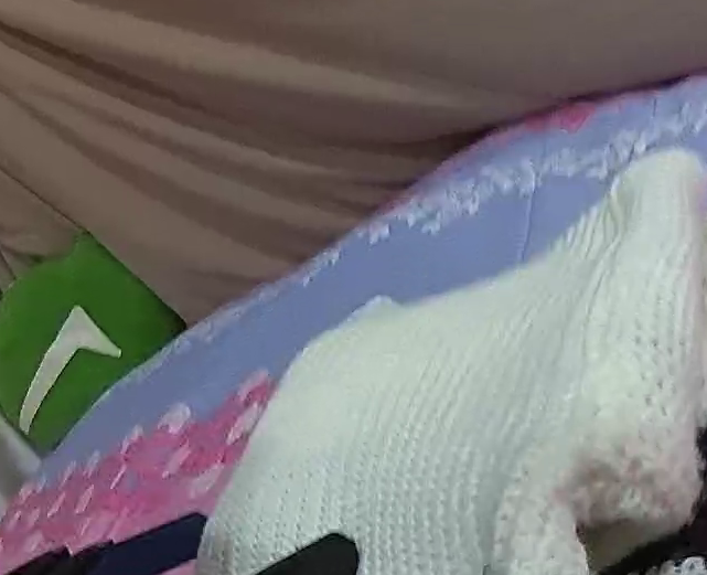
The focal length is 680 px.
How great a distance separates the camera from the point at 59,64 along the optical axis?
731mm

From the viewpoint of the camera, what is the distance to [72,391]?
0.934m

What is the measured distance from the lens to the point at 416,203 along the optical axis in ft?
1.914

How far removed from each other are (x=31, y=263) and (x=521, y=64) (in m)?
0.787

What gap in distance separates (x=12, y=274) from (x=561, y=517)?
1.085m

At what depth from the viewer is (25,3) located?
25.97 inches

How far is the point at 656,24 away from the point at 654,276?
39.2 cm

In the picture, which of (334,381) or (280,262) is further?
(280,262)

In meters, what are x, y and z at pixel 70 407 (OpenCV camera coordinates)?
(-0.427, 0.154, 0.940)

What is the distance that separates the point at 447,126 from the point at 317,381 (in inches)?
16.20

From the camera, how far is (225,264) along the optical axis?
865 millimetres

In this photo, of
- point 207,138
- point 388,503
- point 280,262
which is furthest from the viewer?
point 280,262

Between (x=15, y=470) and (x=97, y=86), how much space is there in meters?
0.583

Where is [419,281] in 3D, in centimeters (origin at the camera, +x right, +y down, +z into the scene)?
(4.8, -0.4, 49.3)

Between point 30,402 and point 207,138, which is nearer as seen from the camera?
point 207,138

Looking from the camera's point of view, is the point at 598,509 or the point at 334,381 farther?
the point at 334,381

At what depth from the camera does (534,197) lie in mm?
471

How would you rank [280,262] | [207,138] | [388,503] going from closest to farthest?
[388,503] < [207,138] < [280,262]

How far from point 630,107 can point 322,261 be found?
0.984 feet

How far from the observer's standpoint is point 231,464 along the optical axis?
1.617ft

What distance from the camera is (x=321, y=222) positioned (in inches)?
30.77

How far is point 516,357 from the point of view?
0.208m

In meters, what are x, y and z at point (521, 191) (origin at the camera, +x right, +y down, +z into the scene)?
(0.120, -0.072, 0.490)
